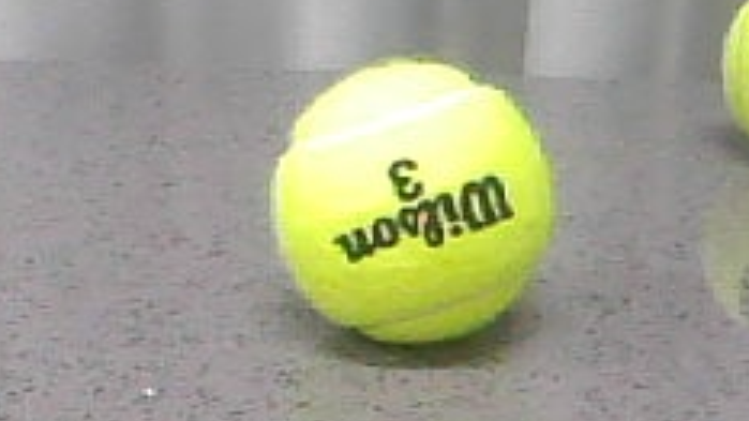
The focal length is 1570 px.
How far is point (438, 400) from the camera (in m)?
0.365
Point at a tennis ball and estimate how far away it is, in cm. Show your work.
Location: (413, 178)
Opposite edges: (288, 149), (542, 258)
Apparent span = √((542 − 288)² + (258 − 149)²) = 276 px
Real span ≈ 6.6 cm
Depth = focal length × real span ÷ apparent span = 1570 × 6.6 ÷ 276 = 37.5 cm
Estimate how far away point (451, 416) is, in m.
0.356
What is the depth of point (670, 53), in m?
0.662
